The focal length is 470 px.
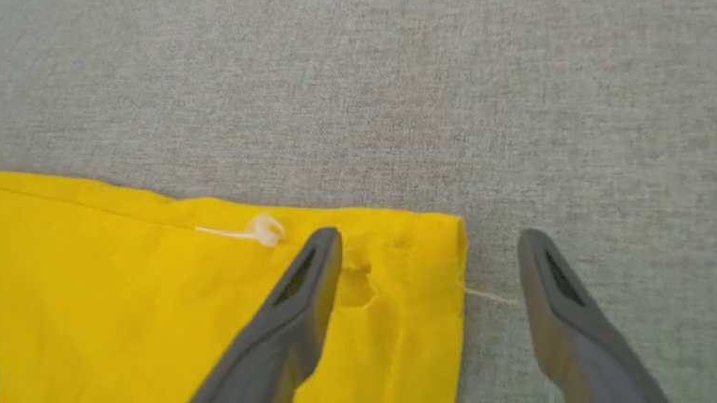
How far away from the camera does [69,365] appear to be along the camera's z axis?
0.168 metres

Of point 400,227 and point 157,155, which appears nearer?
point 400,227

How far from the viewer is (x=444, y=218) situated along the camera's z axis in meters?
0.131

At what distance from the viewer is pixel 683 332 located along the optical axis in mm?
100

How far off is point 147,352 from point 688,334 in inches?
6.22

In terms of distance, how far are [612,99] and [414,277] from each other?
0.080 m

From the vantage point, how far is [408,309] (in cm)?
12.7

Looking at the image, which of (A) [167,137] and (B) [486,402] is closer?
(B) [486,402]

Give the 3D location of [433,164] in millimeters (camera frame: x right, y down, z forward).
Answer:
(24, -12, 143)

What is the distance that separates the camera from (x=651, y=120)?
12.4 cm

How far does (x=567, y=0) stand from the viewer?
0.153 metres

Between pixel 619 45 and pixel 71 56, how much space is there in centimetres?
25.3

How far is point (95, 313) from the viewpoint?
0.173 metres

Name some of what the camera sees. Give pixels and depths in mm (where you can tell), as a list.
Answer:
- garment (112,298): 173 mm
- loose thread (489,296)

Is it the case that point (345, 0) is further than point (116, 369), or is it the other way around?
point (345, 0)

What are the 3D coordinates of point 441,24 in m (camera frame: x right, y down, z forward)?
(0.030, -0.064, 0.168)

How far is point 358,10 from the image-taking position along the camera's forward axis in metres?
0.188

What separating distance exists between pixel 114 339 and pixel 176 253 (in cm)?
3.4
